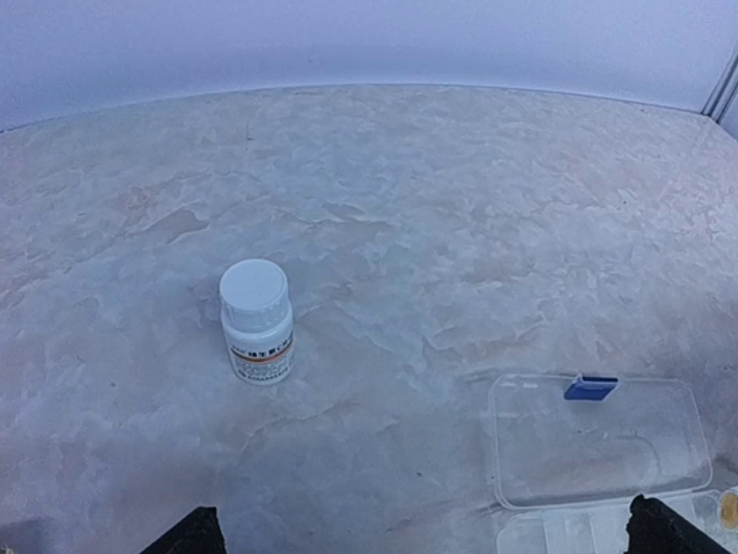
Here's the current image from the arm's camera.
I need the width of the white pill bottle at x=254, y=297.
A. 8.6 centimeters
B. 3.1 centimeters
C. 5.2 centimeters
B
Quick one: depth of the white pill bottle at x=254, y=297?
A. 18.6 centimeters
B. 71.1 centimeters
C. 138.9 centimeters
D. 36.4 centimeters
A
